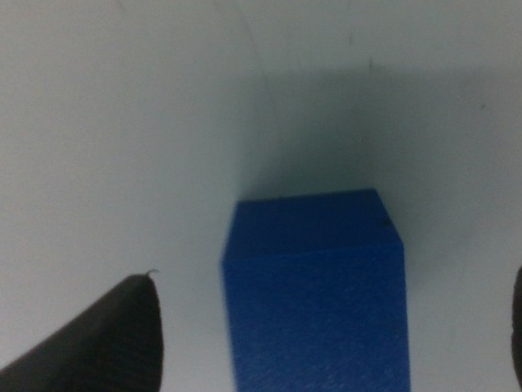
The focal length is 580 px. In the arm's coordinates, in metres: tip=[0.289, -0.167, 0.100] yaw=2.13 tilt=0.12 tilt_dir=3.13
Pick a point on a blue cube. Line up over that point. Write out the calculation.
Blue cube: at (314, 250)
Spot straight below the gripper: (331, 246)
Error right in the picture: about -0.004 m
Error up in the picture: about -0.001 m
Picture right, in the arm's axes = (cos(yaw), sin(yaw)) = (cos(2.13), sin(2.13)) = (-0.531, 0.848)
Picture up, in the arm's axes = (-sin(yaw), cos(yaw)) = (-0.848, -0.531)
Move = error right * picture right + error up * picture up = -0.004 * (-0.531, 0.848) + (-0.001) * (-0.848, -0.531) = (0.003, -0.003) m
Goal = tip + move = (0.289, -0.167) + (0.003, -0.003) = (0.292, -0.170) m
Length of the move = sqrt(0.003^2 + (-0.003)^2) = 0.004 m
Already lined up (within 0.02 m)? 0.004 < 0.02, so yes
